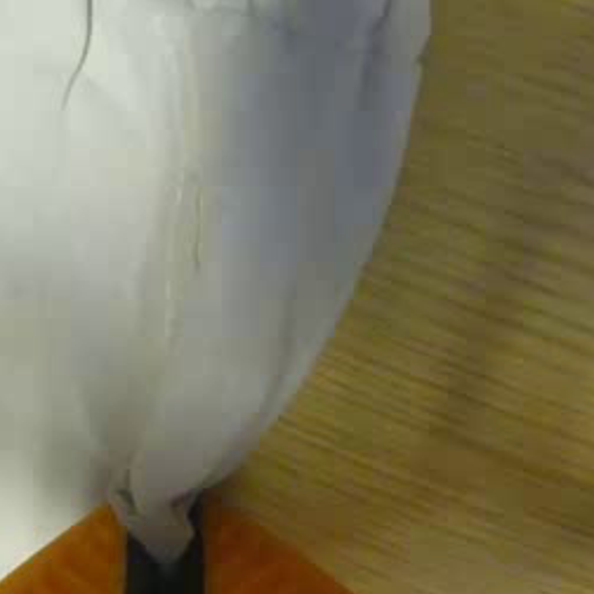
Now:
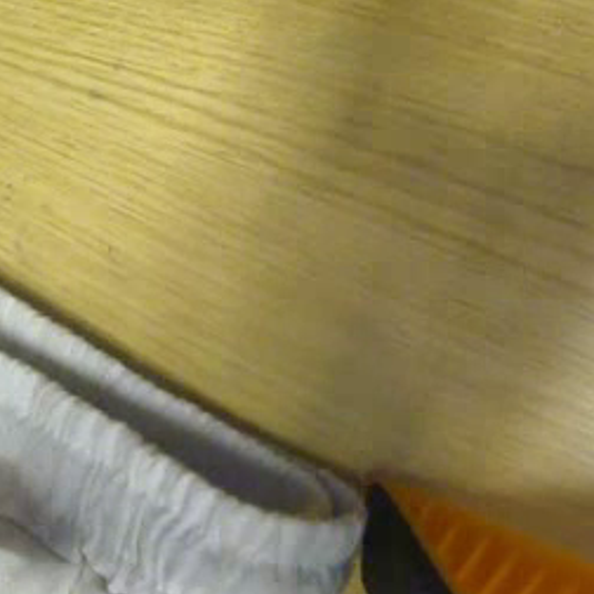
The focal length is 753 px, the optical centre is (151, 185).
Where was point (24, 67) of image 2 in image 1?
out of view
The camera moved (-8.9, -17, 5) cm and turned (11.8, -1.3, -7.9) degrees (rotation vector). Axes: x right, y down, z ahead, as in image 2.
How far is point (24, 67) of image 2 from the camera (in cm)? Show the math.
In image 1: out of view, so can't triangulate
Depth ≈ 23.5 cm
